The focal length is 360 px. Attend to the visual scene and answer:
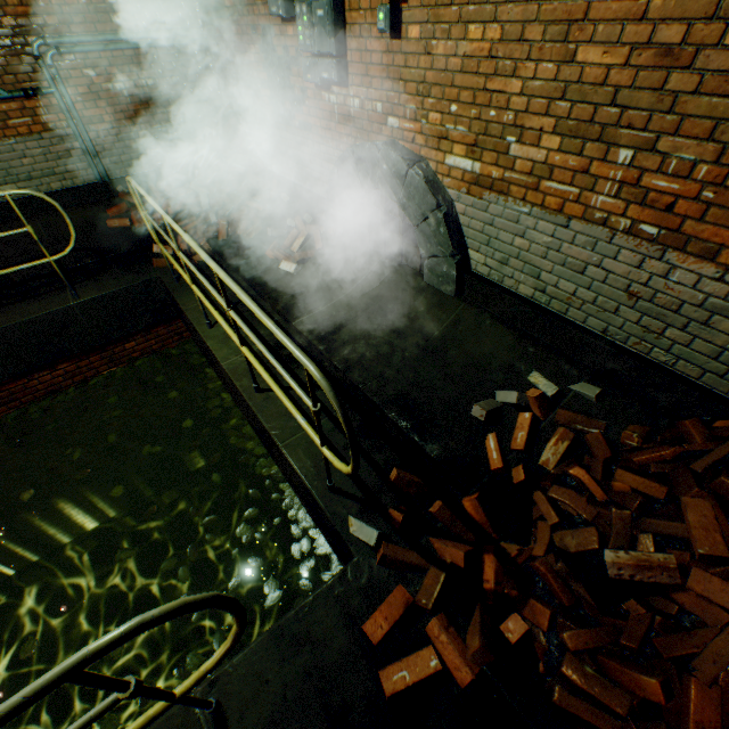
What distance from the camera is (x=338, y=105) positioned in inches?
158

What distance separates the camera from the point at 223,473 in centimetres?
783

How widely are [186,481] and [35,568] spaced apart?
263 centimetres

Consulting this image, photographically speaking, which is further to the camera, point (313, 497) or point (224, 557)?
point (224, 557)

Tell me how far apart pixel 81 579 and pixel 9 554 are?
1188mm

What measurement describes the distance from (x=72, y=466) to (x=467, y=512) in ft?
21.2

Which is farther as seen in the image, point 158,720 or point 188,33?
point 188,33

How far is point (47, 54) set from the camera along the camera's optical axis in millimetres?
4848

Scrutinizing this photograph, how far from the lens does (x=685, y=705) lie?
5.02 feet

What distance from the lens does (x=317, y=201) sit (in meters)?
5.10

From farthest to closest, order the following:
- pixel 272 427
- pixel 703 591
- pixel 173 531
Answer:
pixel 173 531 > pixel 272 427 > pixel 703 591

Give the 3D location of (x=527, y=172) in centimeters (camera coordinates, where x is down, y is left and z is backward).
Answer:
(-142, -121, -270)

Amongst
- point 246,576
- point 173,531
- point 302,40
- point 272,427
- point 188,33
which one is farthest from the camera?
point 173,531

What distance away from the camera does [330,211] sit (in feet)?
15.6

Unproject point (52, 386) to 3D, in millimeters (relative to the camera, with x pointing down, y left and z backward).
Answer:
(310, 4347, -5086)

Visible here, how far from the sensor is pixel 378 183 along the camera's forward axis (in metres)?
3.79

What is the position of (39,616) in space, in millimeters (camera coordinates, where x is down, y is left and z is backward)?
(4318, 5566, -6238)

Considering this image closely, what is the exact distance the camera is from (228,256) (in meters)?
5.17

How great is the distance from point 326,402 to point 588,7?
10.2 ft

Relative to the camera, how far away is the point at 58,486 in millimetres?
5961

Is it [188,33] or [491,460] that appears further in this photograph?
[188,33]

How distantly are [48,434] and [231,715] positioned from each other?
542 cm

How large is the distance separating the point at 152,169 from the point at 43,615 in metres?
7.89
